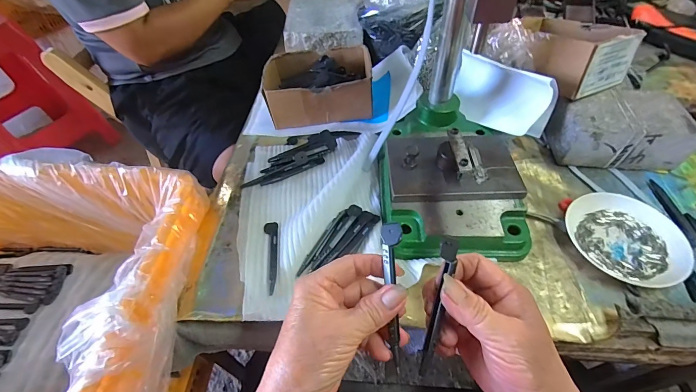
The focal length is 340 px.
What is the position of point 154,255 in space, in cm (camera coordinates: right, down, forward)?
(-20.2, 6.3, 35.1)

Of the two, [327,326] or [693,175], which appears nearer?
[327,326]

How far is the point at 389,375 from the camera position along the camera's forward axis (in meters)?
0.665

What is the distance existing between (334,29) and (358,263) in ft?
1.530

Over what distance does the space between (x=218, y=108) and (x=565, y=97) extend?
0.625m

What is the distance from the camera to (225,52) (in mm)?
774

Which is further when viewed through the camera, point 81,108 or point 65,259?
point 81,108

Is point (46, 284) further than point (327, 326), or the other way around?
point (46, 284)

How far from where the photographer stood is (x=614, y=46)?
42.3cm

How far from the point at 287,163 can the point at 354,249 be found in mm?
169

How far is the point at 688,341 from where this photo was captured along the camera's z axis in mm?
322

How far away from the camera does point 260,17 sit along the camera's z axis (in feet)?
3.063

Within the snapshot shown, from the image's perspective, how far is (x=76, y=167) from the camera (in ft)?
1.393

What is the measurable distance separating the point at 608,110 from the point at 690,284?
223 millimetres

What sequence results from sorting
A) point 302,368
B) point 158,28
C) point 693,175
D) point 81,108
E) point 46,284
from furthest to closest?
1. point 81,108
2. point 158,28
3. point 46,284
4. point 693,175
5. point 302,368

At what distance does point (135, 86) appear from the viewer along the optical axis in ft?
2.330

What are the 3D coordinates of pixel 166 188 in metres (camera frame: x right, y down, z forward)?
(-0.229, -0.010, 0.424)

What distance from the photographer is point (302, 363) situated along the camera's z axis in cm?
20.2

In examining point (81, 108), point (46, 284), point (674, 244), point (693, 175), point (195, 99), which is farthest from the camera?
point (81, 108)

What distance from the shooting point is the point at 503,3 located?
0.255 metres

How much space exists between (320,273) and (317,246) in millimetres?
142

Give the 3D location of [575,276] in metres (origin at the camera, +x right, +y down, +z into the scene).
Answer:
(0.242, 0.086, 0.357)

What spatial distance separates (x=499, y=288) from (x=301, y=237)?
222mm
